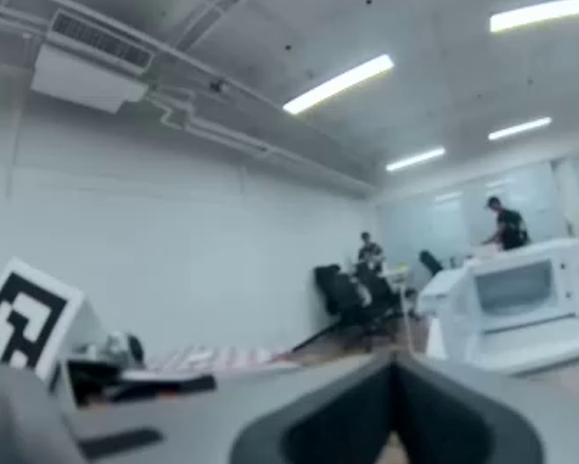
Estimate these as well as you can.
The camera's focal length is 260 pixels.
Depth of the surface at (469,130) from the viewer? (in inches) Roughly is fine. 188 in
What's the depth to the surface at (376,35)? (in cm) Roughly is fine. 267 cm
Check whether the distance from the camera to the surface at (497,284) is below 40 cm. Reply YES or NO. NO
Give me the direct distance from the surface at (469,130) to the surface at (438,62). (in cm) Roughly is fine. 263 cm
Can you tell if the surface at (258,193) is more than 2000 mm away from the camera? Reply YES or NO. YES
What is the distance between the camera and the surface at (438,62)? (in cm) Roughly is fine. 302 cm
